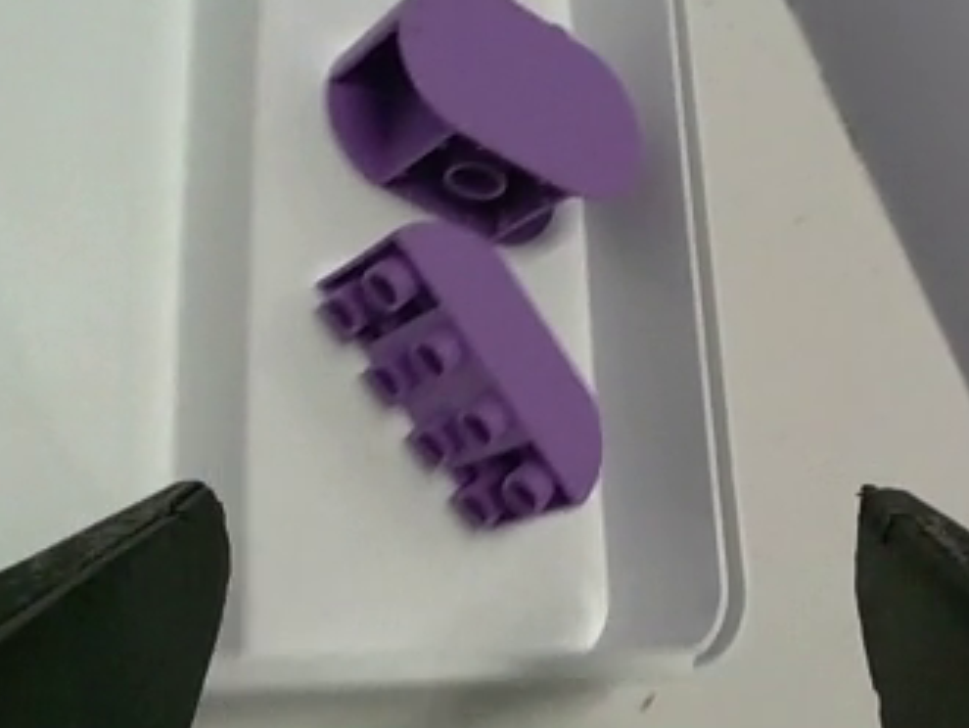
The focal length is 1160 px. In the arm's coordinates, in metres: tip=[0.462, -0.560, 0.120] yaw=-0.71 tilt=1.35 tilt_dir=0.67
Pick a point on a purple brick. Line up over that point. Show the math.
Purple brick: pixel (459, 350)
Where the gripper would land: (249, 612)
Offset right in the image ~ 0.022 m
Offset up in the image ~ 0.048 m
Image right, in the arm's axes = (cos(yaw), sin(yaw)) = (cos(-0.71), sin(-0.71)) = (0.758, -0.652)
Image up, in the arm's axes = (-sin(yaw), cos(yaw)) = (0.652, 0.758)
Move = offset right * image right + offset up * image up = 0.022 * (0.758, -0.652) + 0.048 * (0.652, 0.758) = (0.048, 0.022) m
New position = tip + move = (0.462, -0.560) + (0.048, 0.022) = (0.510, -0.538) m
Distance to move = sqrt(0.048**2 + 0.022**2) = 0.053 m
Lined up before moving (within 0.02 m)? 0.053 >= 0.02, so no
